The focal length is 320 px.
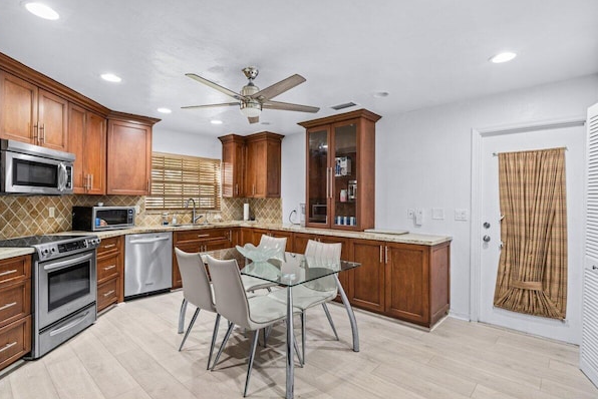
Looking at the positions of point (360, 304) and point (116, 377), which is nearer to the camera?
point (116, 377)

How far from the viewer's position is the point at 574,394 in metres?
2.20

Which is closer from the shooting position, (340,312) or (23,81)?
(23,81)

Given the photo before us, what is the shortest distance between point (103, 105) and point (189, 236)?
1948 mm

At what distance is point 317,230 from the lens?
4.22 m

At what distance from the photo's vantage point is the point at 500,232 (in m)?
3.37

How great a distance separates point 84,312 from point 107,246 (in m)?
0.77

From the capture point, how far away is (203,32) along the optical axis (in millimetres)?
2106

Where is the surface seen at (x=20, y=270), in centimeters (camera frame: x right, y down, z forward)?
(-218, 55, 245)

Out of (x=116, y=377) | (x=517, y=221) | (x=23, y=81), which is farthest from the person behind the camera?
(x=517, y=221)

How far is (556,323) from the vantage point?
305 centimetres

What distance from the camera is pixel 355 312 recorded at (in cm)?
374

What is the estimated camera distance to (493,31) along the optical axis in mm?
2132

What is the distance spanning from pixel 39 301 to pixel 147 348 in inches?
37.4

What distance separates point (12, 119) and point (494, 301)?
487 centimetres

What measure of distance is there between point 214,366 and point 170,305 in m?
1.71

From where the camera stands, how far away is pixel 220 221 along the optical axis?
214 inches

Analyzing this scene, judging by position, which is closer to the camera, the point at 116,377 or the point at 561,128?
the point at 116,377

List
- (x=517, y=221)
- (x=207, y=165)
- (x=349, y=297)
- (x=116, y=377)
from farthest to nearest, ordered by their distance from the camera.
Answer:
(x=207, y=165)
(x=349, y=297)
(x=517, y=221)
(x=116, y=377)

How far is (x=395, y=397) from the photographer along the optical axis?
2125mm

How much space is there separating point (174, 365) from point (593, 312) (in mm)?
3158

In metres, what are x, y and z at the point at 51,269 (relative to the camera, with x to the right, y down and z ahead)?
(-2.11, 0.59, 2.66)

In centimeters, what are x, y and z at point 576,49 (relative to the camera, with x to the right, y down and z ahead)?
(206, -112, 239)
